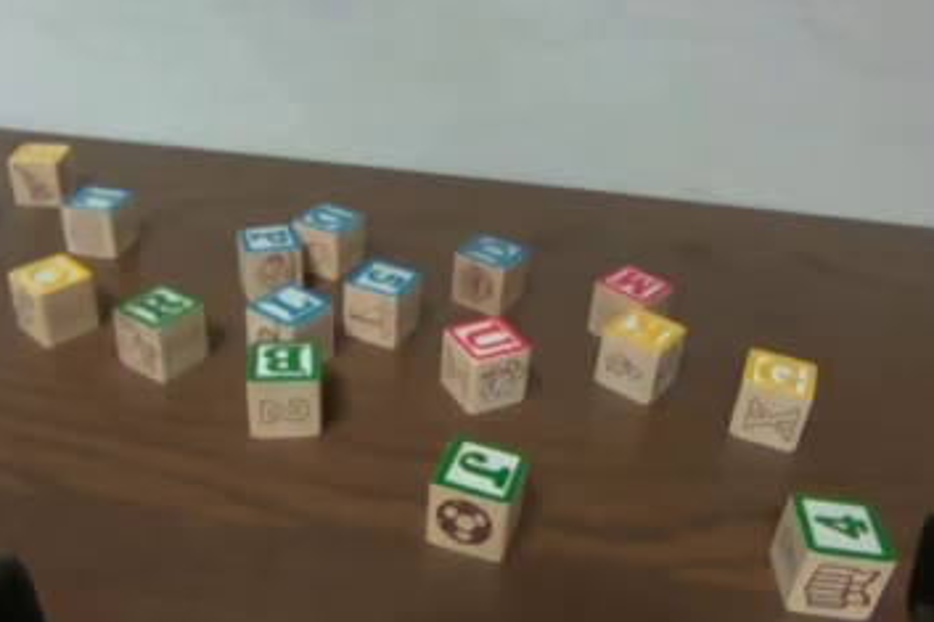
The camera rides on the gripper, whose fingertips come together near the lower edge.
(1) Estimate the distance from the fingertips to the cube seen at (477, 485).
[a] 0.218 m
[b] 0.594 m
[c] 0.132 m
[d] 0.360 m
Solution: [a]
